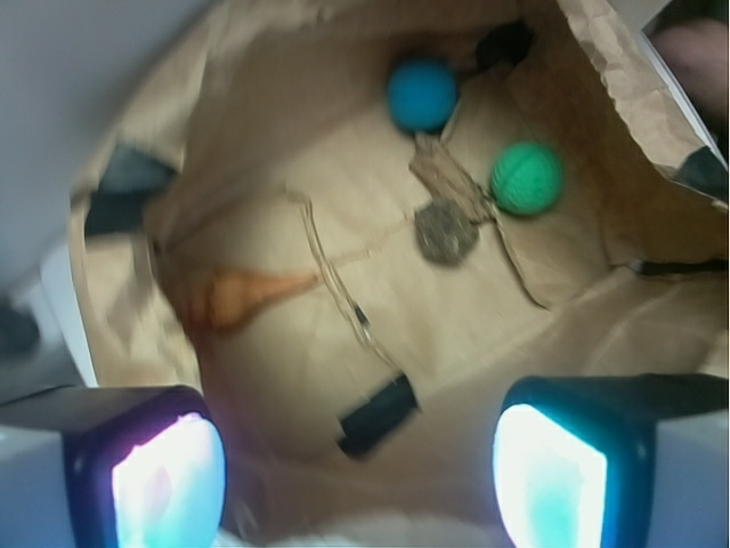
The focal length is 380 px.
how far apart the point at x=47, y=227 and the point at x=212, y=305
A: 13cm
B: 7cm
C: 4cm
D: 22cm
A
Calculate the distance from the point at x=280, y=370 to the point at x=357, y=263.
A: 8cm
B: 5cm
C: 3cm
A
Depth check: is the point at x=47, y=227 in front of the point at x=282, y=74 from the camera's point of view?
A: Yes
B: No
B
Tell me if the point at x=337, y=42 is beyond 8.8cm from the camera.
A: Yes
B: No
A
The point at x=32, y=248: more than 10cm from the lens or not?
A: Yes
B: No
A
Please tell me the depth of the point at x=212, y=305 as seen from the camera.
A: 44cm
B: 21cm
B
